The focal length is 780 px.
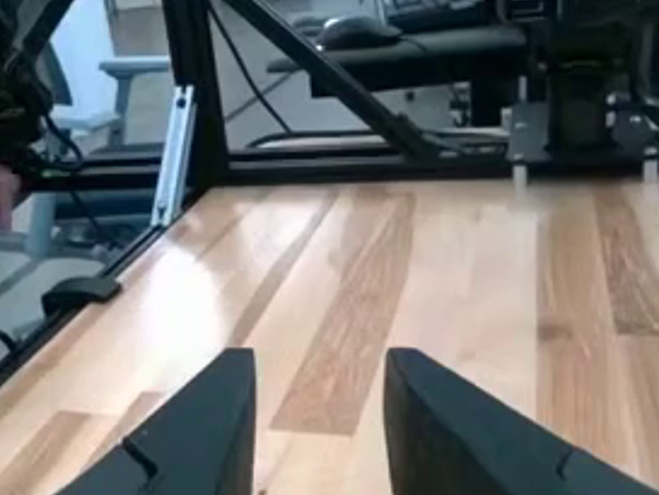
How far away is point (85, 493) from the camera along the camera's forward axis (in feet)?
0.206

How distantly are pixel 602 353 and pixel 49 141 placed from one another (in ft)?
2.240

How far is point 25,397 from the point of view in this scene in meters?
0.463

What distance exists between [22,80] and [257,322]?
1.582 ft

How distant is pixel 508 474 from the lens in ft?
0.232

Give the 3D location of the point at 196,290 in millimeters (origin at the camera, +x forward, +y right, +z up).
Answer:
(583, -101, -33)

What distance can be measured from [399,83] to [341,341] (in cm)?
68.7

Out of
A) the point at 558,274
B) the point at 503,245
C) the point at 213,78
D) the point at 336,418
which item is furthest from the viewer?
the point at 213,78

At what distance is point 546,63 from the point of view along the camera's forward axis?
2.322ft

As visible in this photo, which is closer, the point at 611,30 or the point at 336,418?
the point at 336,418

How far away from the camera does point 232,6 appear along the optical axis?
0.738 meters

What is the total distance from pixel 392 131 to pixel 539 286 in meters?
0.271

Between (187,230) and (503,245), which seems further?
(187,230)

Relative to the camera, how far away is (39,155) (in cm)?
87.9

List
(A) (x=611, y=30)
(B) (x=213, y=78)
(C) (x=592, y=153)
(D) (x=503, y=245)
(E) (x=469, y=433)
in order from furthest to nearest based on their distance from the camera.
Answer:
(B) (x=213, y=78)
(C) (x=592, y=153)
(A) (x=611, y=30)
(D) (x=503, y=245)
(E) (x=469, y=433)

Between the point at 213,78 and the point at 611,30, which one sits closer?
the point at 611,30

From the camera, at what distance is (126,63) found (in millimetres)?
2141

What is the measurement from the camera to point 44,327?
54.7 cm

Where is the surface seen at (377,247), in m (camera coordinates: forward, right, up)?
(0.625, 0.036, 0.000)

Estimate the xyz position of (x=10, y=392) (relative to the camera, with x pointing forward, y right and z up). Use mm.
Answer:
(470, -198, -90)

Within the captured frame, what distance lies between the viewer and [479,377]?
0.445 metres

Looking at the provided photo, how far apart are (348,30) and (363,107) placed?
0.413 metres

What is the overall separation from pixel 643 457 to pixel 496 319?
146 mm
